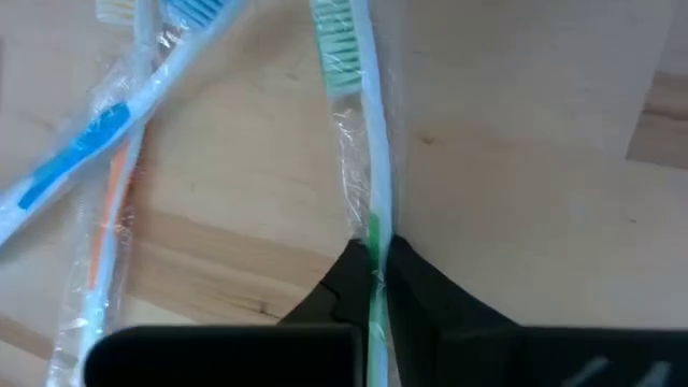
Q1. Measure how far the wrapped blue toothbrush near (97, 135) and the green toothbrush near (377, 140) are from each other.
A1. Approximately 8.9 centimetres

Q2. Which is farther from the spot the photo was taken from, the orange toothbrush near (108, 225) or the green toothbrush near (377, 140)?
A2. The orange toothbrush

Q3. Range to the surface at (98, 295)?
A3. Approximately 12.0 centimetres

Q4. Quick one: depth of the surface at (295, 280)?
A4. Approximately 10.6 centimetres

